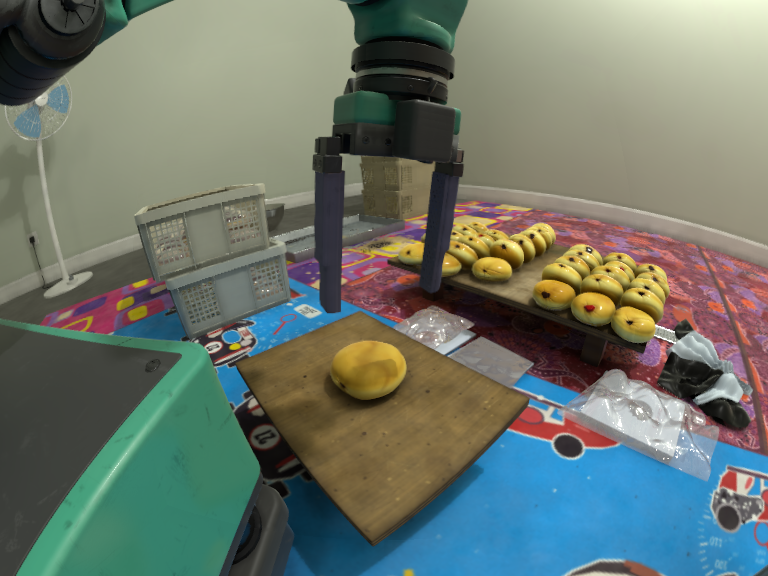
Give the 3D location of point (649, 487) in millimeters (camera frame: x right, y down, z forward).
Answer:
(304, 229, 226)

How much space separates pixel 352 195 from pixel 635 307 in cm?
247.2

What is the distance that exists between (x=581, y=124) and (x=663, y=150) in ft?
1.534

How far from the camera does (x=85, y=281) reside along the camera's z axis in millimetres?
1121

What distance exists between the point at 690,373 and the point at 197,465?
25.87 inches

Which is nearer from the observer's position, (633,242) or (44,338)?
(44,338)

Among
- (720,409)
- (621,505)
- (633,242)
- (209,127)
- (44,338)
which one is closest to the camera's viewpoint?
(44,338)

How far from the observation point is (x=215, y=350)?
57.2cm

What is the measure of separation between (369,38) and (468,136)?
202.1cm

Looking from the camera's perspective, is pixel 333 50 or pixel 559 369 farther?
pixel 333 50

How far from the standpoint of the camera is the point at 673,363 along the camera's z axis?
1.265 ft

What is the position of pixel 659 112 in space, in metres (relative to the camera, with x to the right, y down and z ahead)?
(1.322, -0.842, 0.968)

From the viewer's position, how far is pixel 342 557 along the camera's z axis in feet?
0.742

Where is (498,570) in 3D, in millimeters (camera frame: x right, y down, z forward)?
(104, 256, 198)

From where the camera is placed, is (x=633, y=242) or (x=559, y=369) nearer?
(x=559, y=369)

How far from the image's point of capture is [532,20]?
1.239 metres

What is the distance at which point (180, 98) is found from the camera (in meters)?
1.529

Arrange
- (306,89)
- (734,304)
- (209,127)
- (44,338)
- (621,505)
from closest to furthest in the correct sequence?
(44,338), (621,505), (734,304), (209,127), (306,89)

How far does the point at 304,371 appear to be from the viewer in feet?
1.147

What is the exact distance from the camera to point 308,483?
1.016ft

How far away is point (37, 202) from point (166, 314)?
1666mm

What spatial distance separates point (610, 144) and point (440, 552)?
70.68 inches

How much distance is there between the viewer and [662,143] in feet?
3.346
